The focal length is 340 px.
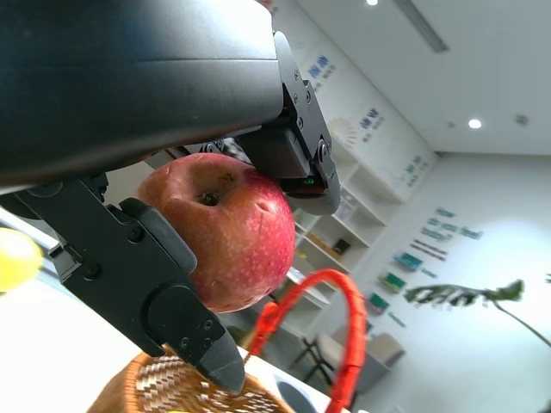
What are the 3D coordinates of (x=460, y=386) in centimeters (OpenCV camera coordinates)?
(132.3, 132.7, 248.2)

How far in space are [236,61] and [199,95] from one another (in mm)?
15

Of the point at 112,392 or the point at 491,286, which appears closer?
the point at 112,392

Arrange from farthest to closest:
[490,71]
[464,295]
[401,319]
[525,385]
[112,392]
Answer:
[401,319]
[490,71]
[525,385]
[464,295]
[112,392]

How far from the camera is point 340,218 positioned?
4.315 meters

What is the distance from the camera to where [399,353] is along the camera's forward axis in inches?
111.52

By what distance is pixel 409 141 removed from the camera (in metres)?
4.139

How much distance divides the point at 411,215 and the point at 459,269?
3.343 feet

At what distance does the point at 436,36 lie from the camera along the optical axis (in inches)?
107.38

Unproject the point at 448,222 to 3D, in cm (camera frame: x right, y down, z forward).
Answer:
(172.5, 16.3, 348.9)

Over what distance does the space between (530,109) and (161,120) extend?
3.471 meters

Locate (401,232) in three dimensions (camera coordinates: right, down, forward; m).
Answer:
(1.394, 0.301, 3.912)

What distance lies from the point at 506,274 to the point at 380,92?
2.321 m

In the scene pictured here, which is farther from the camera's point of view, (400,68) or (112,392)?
(400,68)

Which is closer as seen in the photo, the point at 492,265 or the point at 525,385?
the point at 525,385

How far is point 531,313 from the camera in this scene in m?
2.429

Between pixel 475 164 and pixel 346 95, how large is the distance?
5.247 feet

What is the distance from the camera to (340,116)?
12.765 feet

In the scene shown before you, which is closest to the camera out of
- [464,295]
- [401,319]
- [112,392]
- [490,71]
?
[112,392]

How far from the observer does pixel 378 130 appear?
13.207ft

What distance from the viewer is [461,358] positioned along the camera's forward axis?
259.6cm

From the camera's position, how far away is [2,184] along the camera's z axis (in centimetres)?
5.6

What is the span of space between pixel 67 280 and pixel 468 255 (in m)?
3.502
